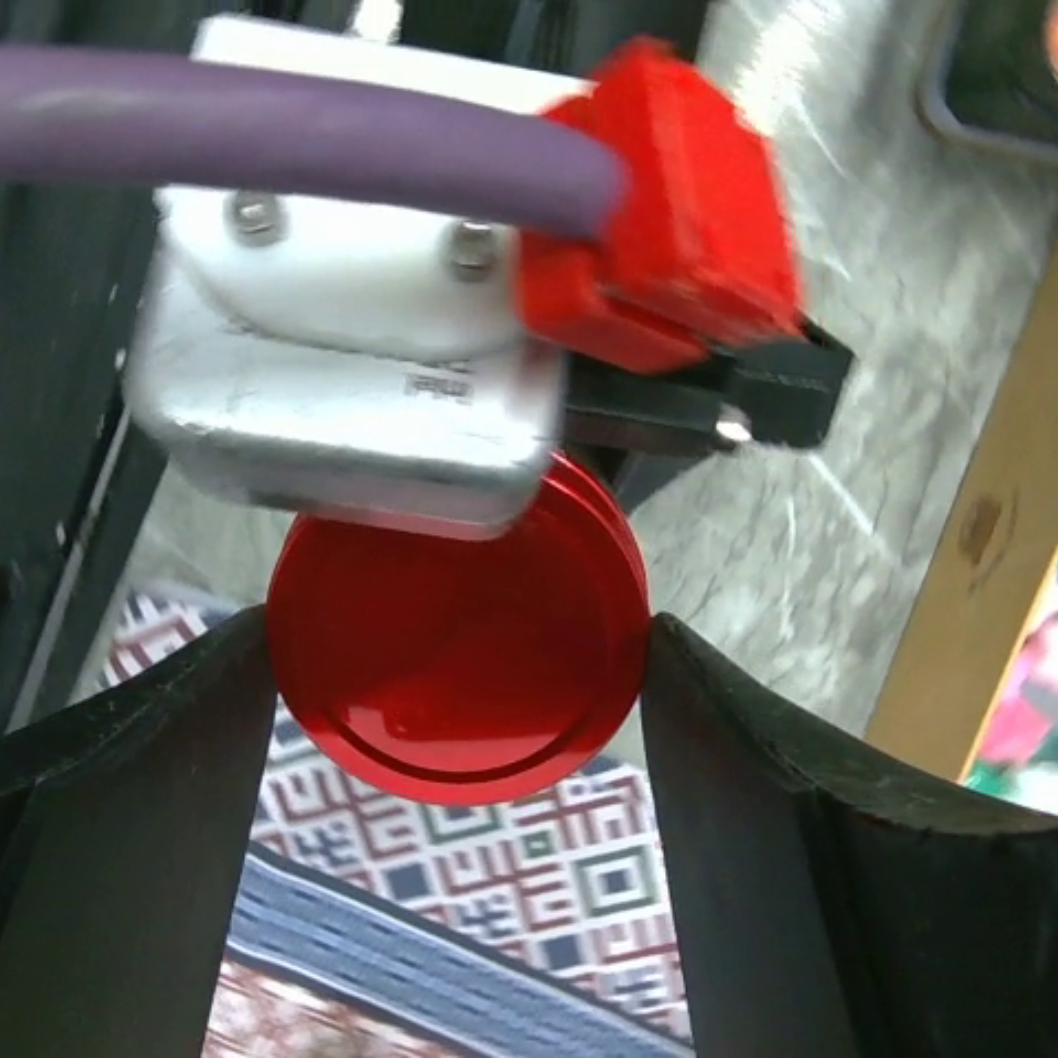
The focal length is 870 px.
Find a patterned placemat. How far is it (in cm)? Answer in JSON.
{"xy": [510, 902], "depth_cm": 30.1}
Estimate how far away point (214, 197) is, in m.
0.079
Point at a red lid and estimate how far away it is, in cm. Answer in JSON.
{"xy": [457, 671], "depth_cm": 13.7}
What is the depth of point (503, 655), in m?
0.135
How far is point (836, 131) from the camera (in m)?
0.227
